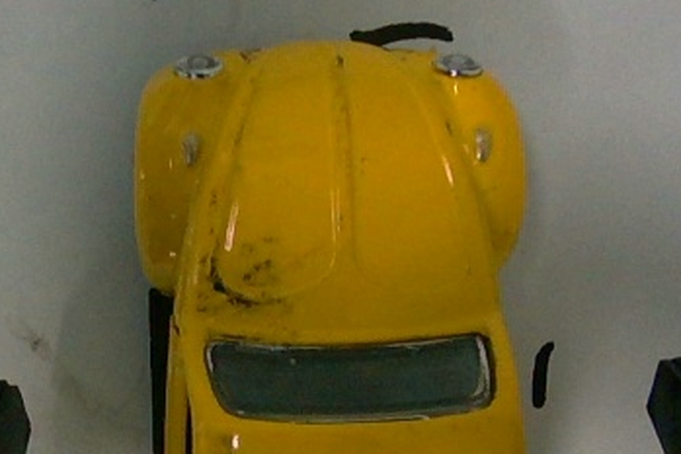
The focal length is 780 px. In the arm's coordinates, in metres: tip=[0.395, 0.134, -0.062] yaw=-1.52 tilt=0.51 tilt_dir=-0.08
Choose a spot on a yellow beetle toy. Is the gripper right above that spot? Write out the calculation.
Yellow beetle toy: pixel (334, 324)
Where the gripper would land: (303, 387)
Offset right in the picture ≈ 0.001 m
Offset up in the picture ≈ 0.010 m
Picture right, in the arm's axes = (cos(yaw), sin(yaw)) = (cos(-1.52), sin(-1.52)) = (0.051, -0.999)
Picture up, in the arm's axes = (-sin(yaw), cos(yaw)) = (0.999, 0.051)
Move = offset right * picture right + offset up * picture up = 0.001 * (0.051, -0.999) + 0.010 * (0.999, 0.051) = (0.010, 0.000) m
Target = tip + move = (0.395, 0.134) + (0.010, 0.000) = (0.405, 0.134) m
Length of the move = sqrt(0.010^2 + 0.000^2) = 0.010 m
Lined up (within 0.02 m)? 0.010 < 0.02, so yes
